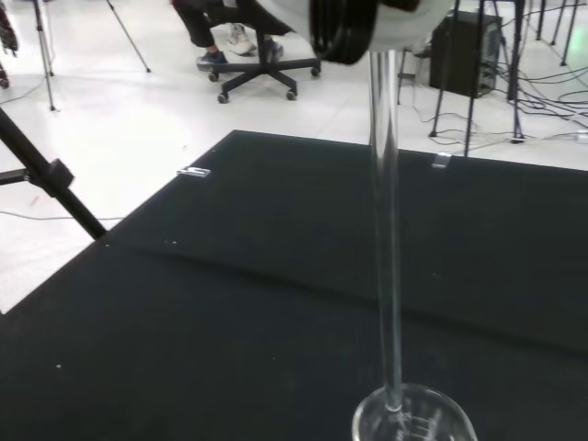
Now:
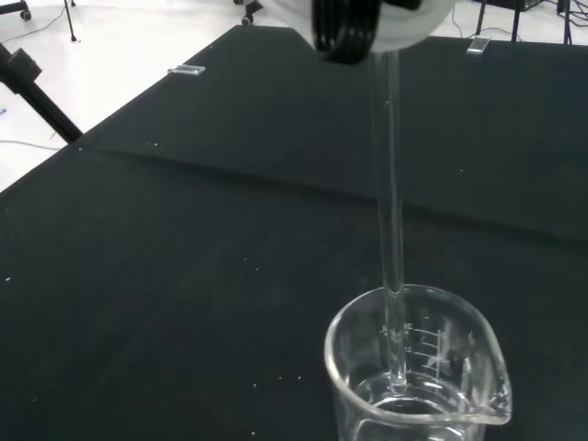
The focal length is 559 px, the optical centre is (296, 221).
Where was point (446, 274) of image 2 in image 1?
[428, 365]
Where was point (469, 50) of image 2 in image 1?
[434, 165]
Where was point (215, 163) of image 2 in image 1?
[228, 261]
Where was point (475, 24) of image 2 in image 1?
[434, 110]
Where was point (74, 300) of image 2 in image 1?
[120, 387]
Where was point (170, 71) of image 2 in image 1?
[179, 172]
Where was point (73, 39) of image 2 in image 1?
[53, 109]
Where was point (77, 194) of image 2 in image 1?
[110, 288]
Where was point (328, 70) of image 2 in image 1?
[318, 177]
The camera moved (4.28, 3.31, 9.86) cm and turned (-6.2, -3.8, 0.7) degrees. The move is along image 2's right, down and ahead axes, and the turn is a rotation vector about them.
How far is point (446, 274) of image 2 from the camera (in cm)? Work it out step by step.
In image 1: (428, 365)
Lens distortion: small
Corrected for the turn = (428, 365) rotated by (6.2, 3.8, -0.7) degrees = (466, 302)
Disparity in y = 302 - 274 = 28 px
Pixels from centre = 302 - 221 = 81 px
Depth = (focal length × move down - pixels from centre × move ahead) / disparity = (559 × 3.31 - 81 × 9.86) / 28 = (1850.29 - 798.66) / 28 = 1051.63 / 28 = 37.6 cm
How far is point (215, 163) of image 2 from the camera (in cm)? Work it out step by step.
In image 1: (228, 261)
Lens distortion: small
Corrected for the turn = (228, 261) rotated by (6.2, 3.8, -0.7) degrees = (266, 201)
Disparity in x = 266 - 215 = 51 px
Pixels from centre = 266 - 296 = -30 px
Depth = (focal length × move right - pixels from centre × move ahead) / disparity = (559 × 4.28 - (-30) × 9.86) / 51 = (2392.52 - (-295.8)) / 51 = 2688.32 / 51 = 52.7 cm
